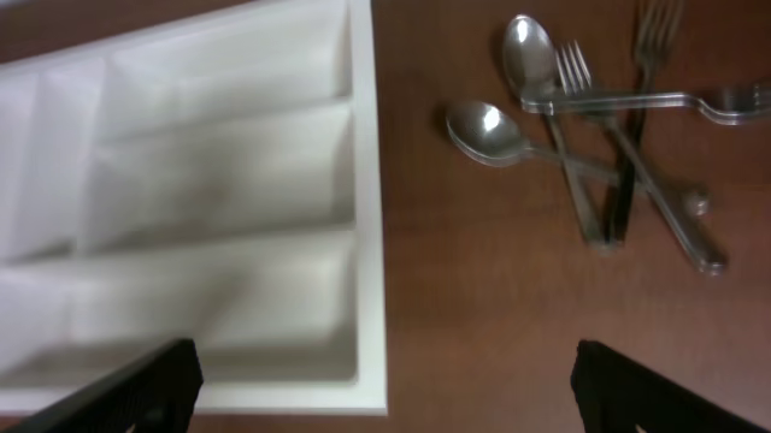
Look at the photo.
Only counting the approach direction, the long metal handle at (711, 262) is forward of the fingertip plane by 0.152 metres.
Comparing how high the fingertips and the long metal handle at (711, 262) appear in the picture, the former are lower.
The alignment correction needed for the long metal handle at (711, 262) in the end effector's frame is 0.219 metres right and 0.065 metres down.
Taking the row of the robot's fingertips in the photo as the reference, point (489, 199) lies above it.
